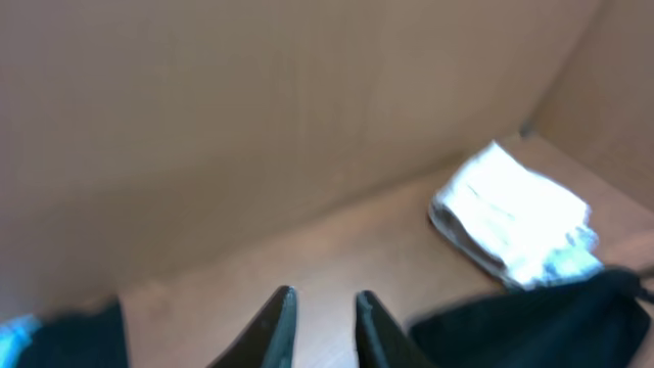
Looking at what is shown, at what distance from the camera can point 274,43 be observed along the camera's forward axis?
0.392m

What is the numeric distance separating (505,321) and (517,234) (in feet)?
0.553

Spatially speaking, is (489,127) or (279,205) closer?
(279,205)

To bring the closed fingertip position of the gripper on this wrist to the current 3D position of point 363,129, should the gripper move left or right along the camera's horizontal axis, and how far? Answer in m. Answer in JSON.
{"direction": "right", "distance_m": 0.066}

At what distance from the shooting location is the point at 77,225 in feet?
1.475

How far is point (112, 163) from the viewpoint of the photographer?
0.405 meters

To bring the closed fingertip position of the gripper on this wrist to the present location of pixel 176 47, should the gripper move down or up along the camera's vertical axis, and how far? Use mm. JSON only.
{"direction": "up", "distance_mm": 175}

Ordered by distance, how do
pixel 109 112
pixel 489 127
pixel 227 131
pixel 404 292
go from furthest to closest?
pixel 489 127 → pixel 404 292 → pixel 227 131 → pixel 109 112

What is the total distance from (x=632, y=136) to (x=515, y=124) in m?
0.265

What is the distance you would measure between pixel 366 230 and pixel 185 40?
1.760ft

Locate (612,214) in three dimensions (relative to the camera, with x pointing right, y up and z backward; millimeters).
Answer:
(712, -74, -822)

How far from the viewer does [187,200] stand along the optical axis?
520mm

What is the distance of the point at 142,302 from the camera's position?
61.3cm

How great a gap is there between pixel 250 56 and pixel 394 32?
0.224 meters

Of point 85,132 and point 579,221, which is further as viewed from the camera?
point 579,221

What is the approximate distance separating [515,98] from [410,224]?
447mm

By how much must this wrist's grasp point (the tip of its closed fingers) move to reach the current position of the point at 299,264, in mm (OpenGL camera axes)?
(-57, -130, -588)

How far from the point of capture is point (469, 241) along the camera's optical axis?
2.305 feet

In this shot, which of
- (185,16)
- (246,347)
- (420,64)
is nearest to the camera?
(246,347)

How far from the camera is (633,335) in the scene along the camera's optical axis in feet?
2.008

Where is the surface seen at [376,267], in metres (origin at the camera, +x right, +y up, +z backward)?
(0.101, -0.171, -0.689)

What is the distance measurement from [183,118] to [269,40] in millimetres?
141

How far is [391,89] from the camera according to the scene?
578 millimetres

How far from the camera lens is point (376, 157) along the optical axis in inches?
28.22

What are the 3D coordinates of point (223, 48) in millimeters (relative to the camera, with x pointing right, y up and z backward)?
(-116, 150, -365)

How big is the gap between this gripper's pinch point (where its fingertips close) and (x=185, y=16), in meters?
0.332
